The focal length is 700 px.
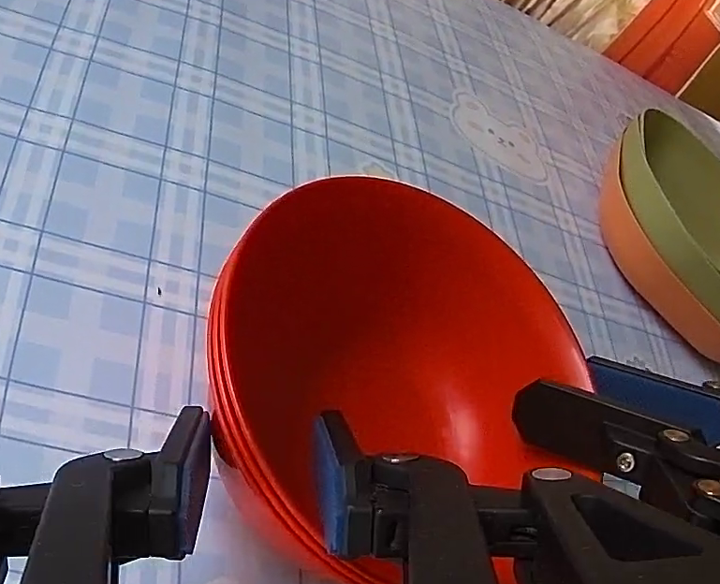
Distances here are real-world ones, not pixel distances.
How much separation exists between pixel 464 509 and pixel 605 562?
0.071 feet

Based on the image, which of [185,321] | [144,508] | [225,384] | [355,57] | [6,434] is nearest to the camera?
[144,508]

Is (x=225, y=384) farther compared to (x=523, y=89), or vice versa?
(x=523, y=89)

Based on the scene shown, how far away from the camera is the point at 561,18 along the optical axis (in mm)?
622

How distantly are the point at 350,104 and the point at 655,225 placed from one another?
0.525 ft

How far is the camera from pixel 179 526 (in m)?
0.094

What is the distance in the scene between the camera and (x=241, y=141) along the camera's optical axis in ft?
0.848

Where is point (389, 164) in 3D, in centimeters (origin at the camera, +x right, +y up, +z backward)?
(1.3, 5.5, -30.2)

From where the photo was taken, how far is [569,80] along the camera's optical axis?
482 millimetres

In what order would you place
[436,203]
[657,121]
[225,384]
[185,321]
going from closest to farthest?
[225,384]
[436,203]
[185,321]
[657,121]

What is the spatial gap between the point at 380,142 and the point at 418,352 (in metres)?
0.138

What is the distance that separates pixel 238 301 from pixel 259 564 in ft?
0.245

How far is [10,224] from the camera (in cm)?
18.8

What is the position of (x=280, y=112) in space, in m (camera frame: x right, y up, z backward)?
(-0.032, 0.074, -0.281)

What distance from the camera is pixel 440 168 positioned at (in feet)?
1.052

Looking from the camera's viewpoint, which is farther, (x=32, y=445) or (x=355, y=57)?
(x=355, y=57)

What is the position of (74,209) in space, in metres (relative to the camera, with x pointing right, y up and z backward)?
(-0.088, 0.025, -0.203)

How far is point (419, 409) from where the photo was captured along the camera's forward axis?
19.3 centimetres

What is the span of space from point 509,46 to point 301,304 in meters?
0.352

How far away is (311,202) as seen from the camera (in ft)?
0.543

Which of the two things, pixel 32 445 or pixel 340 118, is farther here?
pixel 340 118

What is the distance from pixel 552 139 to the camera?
15.97 inches

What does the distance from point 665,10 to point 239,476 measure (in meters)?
0.646
